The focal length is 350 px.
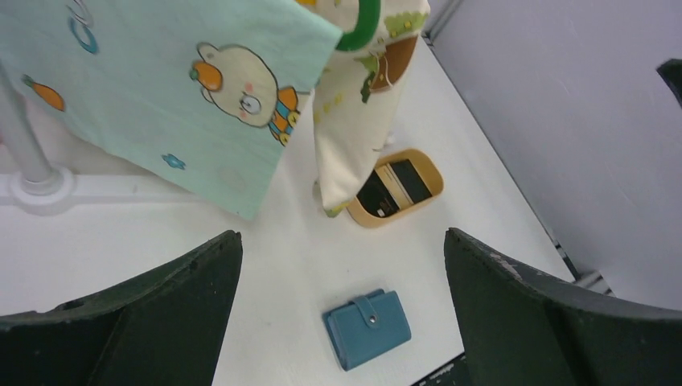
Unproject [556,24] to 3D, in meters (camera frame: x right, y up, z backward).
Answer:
(0.439, 0.355, -0.720)

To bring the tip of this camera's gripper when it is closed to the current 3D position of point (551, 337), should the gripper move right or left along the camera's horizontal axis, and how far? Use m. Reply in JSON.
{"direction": "right", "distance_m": 0.045}

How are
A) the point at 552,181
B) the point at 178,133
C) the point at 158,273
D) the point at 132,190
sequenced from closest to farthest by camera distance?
the point at 158,273, the point at 178,133, the point at 132,190, the point at 552,181

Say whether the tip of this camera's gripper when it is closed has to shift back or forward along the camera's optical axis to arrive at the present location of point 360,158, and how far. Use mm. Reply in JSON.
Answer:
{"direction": "forward", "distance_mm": 146}

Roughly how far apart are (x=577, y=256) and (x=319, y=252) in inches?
24.49

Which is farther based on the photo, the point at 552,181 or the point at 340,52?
the point at 552,181

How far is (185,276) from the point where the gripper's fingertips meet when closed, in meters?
0.068

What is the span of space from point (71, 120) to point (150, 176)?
11.6 cm

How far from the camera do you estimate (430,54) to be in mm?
874

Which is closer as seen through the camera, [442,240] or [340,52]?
[340,52]

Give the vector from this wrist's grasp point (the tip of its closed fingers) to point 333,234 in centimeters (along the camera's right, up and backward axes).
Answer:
(-1.8, -4.2, -37.4)

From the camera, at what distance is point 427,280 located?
0.551 m

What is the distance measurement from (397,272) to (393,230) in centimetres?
7.0

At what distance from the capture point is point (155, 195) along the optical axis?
1.433 feet

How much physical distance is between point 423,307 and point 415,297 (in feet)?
0.063

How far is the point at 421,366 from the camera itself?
481mm

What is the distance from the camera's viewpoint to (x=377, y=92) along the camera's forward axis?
0.816ft

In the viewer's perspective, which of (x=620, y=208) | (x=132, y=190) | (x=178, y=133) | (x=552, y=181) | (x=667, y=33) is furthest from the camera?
(x=552, y=181)

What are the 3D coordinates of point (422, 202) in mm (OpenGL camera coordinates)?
(126, -13, -575)

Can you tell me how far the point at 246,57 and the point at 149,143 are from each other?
0.177 m

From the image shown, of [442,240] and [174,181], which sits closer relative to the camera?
[174,181]

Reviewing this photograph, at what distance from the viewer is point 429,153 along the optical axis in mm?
695

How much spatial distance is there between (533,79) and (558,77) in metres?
0.054

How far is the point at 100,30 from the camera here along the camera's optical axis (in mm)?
239

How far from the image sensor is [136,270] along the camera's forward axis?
15.80 inches

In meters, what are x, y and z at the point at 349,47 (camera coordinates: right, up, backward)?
(0.002, 0.095, -0.224)

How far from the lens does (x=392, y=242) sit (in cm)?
55.9
